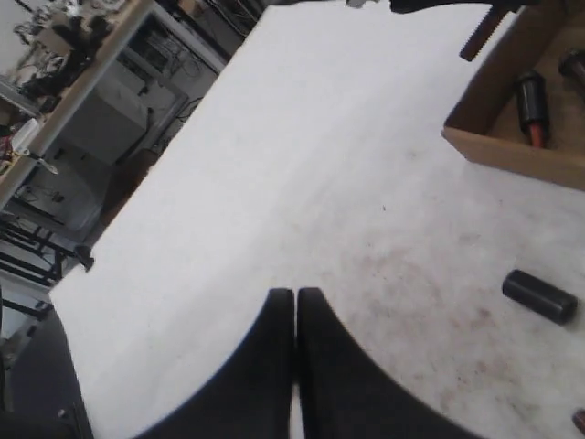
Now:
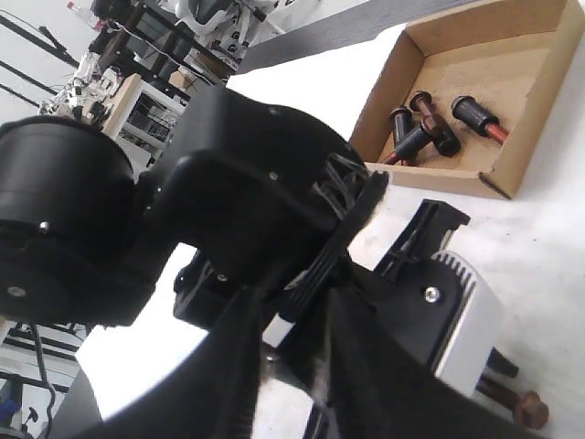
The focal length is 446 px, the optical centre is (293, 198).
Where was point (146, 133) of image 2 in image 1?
[144, 59]
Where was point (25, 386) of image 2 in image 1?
out of view
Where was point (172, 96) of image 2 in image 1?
[180, 22]
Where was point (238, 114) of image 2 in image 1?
out of view
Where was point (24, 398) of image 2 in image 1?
out of view
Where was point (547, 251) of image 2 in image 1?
out of view
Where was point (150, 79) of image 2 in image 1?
[159, 0]
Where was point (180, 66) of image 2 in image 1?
out of view
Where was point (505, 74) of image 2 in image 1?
out of view
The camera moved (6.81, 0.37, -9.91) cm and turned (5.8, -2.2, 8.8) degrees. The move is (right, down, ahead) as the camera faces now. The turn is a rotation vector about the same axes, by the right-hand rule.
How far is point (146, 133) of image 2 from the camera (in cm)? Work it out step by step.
Match in image 1: (144, 59)
Lens distortion: small
Corrected for the turn = (144, 59) rotated by (-5.8, 2.2, -8.8) degrees = (151, 130)
Parallax in x = 151 - 146 = 5 px, too small to triangulate
Estimated depth: about 293.3 cm
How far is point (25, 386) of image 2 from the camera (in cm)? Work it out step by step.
Match in image 1: out of view, so can't triangulate
Estimated depth: about 242.4 cm
